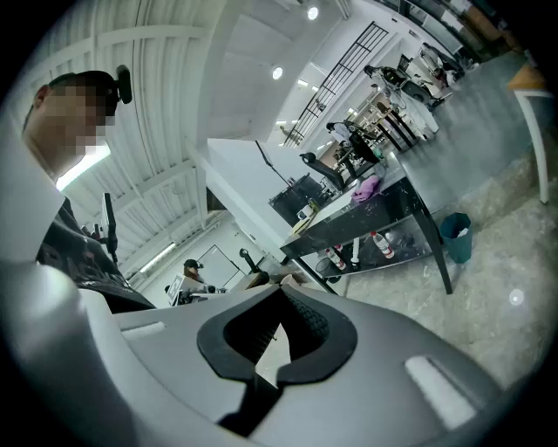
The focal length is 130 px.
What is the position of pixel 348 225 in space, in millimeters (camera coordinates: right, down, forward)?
(322, 21, 595)

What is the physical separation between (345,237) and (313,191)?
2126mm

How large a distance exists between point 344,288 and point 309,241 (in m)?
0.89

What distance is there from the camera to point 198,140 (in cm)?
151.1

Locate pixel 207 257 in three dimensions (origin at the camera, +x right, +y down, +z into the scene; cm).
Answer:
(-181.2, 88.0, 294.2)

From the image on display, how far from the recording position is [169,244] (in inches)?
111.69

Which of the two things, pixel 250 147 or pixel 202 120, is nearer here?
pixel 202 120

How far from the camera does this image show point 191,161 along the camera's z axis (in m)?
1.92

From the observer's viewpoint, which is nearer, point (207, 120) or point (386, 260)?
point (386, 260)

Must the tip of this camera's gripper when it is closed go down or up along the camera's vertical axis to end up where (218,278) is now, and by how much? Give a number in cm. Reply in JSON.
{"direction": "down", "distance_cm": 130.9}

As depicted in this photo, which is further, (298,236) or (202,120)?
(202,120)

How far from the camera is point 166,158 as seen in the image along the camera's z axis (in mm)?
1531

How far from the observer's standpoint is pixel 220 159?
65.95 inches

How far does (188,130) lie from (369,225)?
2.25 meters

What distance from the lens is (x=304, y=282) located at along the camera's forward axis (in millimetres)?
1975

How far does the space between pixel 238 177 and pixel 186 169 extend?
104.3cm

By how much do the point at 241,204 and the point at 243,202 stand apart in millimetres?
59

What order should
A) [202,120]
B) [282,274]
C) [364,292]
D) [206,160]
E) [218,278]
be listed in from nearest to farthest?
[364,292] → [202,120] → [206,160] → [282,274] → [218,278]

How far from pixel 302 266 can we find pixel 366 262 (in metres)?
0.51

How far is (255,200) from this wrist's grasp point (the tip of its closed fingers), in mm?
1621

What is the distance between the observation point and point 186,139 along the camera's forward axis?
1.55 meters

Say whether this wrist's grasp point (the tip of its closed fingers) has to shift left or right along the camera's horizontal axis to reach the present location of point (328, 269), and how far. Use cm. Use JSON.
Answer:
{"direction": "right", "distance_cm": 45.1}

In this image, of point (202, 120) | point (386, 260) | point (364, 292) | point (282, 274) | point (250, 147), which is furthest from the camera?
point (250, 147)

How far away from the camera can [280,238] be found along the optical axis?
161.3 cm

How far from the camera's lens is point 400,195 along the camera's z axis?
37.9 centimetres

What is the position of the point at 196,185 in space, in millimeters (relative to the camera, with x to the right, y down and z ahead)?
(-1652, -698, 2292)

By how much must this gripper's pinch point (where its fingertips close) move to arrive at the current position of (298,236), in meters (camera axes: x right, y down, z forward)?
(0.134, 0.055, 0.840)
